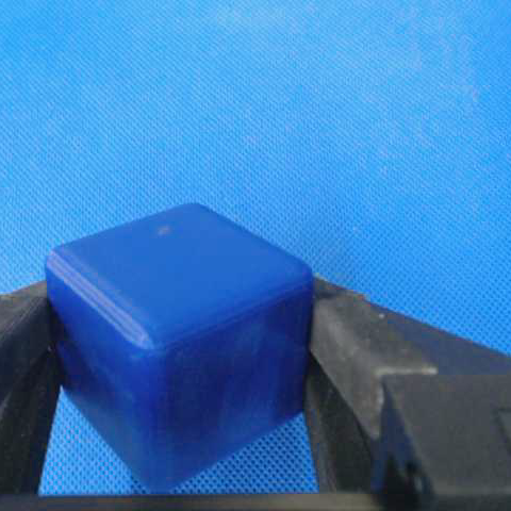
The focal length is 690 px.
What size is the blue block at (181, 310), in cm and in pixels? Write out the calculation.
True size ≈ 5.0 cm
Endpoints: (150, 216), (229, 452)
Size in the image = sqrt((229 - 150)^2 + (452 - 216)^2) = 249 px
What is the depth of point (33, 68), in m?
0.223
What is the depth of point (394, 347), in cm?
9.8
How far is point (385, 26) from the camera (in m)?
0.228
